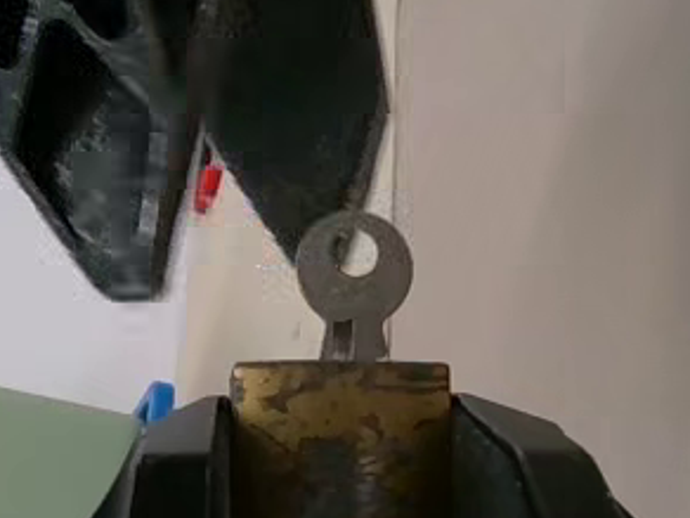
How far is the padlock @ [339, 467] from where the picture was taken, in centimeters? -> Estimated at 9.1 cm.
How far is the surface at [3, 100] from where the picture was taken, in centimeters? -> Estimated at 7.7 cm.
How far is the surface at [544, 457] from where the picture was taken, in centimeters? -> Estimated at 7.8 cm.
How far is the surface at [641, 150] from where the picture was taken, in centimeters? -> Estimated at 23.6 cm.
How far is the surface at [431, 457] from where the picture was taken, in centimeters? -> Estimated at 9.2 cm.
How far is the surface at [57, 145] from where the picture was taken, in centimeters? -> Estimated at 8.2 cm.
